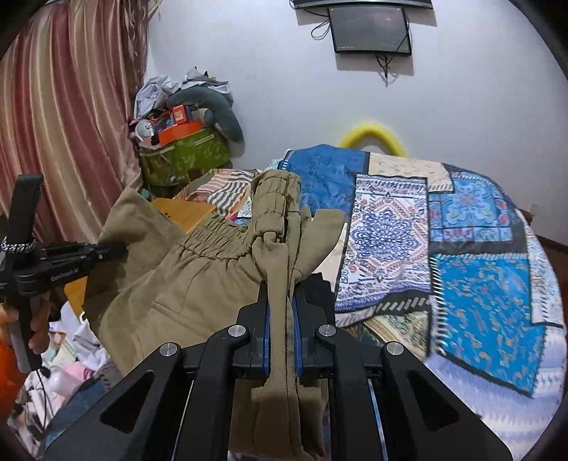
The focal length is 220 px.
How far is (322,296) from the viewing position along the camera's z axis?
33.6cm

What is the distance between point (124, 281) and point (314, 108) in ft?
4.15

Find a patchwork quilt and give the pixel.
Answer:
(479,283)

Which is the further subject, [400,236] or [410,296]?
[400,236]

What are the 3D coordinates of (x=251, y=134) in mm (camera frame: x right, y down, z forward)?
(-178, -702, 1402)

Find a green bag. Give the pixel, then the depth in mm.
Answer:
(185, 156), 1194 mm

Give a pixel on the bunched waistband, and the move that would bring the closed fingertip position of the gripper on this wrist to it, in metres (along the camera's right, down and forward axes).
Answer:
(273, 209), offset (-0.004, -0.054, 0.014)

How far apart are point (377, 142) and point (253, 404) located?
1.30m

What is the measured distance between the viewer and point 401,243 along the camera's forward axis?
1.227 ft

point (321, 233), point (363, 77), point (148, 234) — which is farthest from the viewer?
point (363, 77)

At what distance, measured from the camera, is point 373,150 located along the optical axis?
1.11 metres

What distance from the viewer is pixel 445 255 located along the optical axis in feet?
1.05

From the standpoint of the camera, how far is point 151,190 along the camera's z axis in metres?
1.53

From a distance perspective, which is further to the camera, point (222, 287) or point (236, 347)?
point (222, 287)

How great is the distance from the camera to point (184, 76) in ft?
3.77

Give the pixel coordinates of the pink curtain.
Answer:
(71,124)

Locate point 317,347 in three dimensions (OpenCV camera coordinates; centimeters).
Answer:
(1.5, 4.1, 7.2)

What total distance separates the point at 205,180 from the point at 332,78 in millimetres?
878

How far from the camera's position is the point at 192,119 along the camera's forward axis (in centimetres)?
120.3

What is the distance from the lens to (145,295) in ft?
0.65

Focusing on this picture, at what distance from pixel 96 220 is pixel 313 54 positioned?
1708 millimetres

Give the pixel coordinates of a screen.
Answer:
(371, 30)

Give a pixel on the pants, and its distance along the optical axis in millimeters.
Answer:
(185, 283), 191 millimeters
